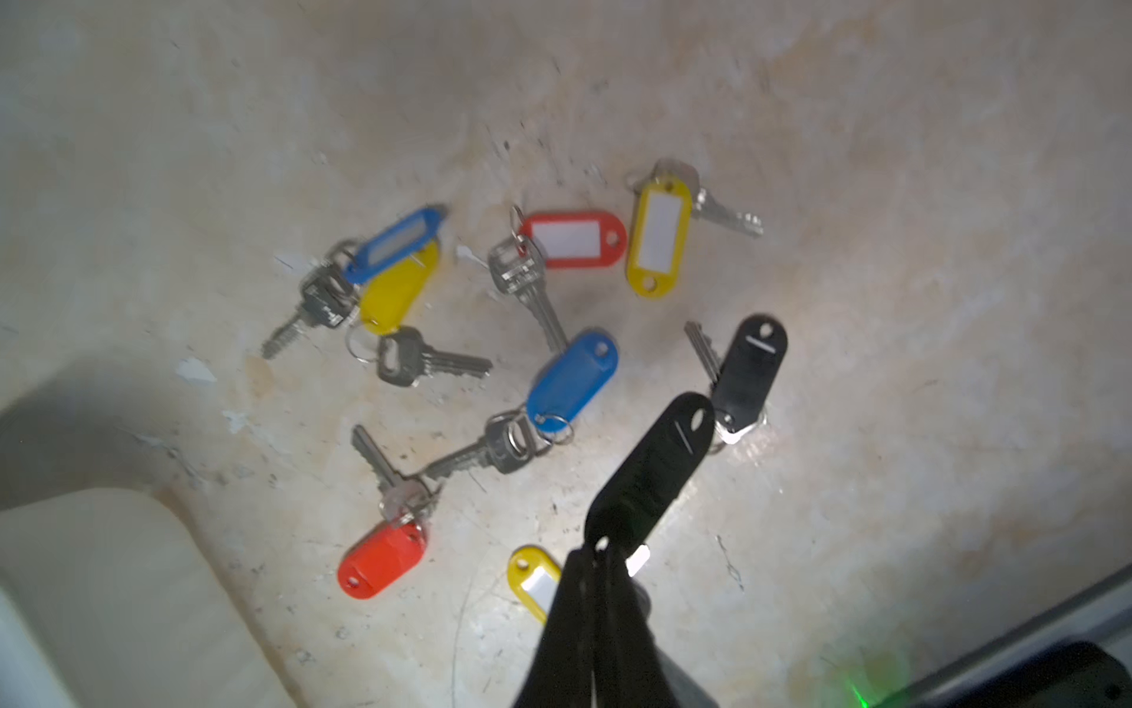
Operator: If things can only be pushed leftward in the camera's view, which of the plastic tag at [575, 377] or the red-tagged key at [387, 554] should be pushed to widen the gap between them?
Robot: the red-tagged key
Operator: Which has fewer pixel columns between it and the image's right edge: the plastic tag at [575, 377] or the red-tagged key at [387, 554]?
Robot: the plastic tag
